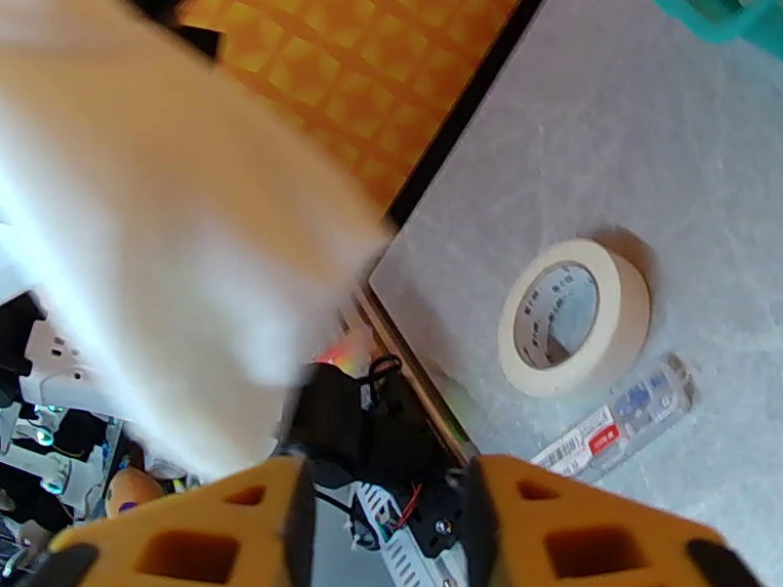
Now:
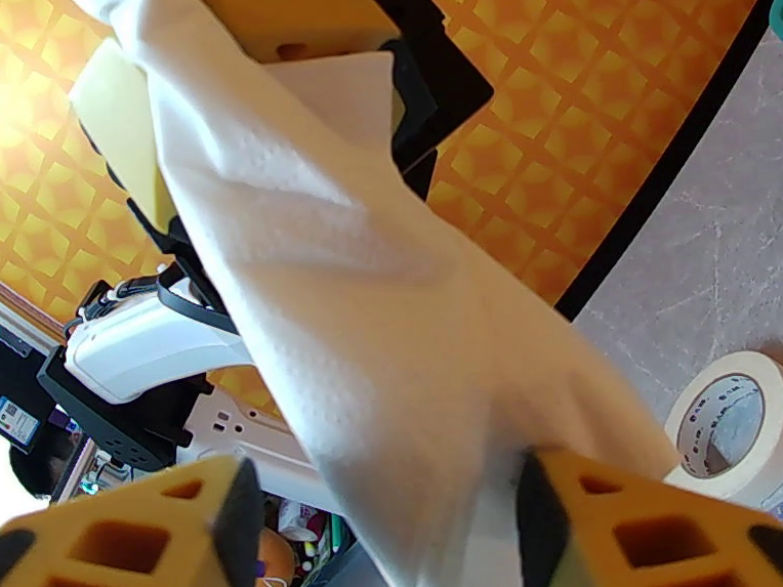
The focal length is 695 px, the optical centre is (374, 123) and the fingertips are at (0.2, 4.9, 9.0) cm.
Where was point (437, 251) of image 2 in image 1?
[121, 32]
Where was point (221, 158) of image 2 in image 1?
out of view
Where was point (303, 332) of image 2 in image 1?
[1, 100]
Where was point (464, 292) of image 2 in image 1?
[147, 70]
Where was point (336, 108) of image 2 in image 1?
out of view
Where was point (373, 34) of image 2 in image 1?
out of view
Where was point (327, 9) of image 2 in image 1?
out of view
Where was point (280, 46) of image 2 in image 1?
out of view
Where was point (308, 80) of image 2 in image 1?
out of view
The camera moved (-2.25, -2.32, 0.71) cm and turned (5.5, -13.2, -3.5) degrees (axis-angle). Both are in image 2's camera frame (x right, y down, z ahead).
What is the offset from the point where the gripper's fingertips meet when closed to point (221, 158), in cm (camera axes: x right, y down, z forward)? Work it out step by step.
In image 1: out of view, so can't triangulate
Depth by eye ≈ 9.0 cm
Right of the camera = (x − centre x) × depth / focal length = (221 − 374) × 9.0 / 695 = -2.0 cm
Down from the camera = (y − centre y) × depth / focal length = (158 − 123) × 9.0 / 695 = 0.5 cm
Offset = (right, down, depth) − fingertips = (-2.0, 0.5, 9.0) − (0.2, 4.9, 9.0) = (-2.2, -4.4, 0.0) cm
If I closed now, would that point be between the fingertips? no
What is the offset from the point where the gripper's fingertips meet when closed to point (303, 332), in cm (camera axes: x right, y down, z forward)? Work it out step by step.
In image 1: (1, 100)
Lens distortion: too large to triangulate
Depth by eye ≈ 8.4 cm
Right of the camera = (x − centre x) × depth / focal length = (303 − 374) × 8.4 / 695 = -0.9 cm
Down from the camera = (y − centre y) × depth / focal length = (332 − 123) × 8.4 / 695 = 2.5 cm
Offset = (right, down, depth) − fingertips = (-0.9, 2.5, 8.4) − (0.2, 4.9, 9.0) = (-1.1, -2.4, -0.6) cm
If I closed now, would that point be between the fingertips? no
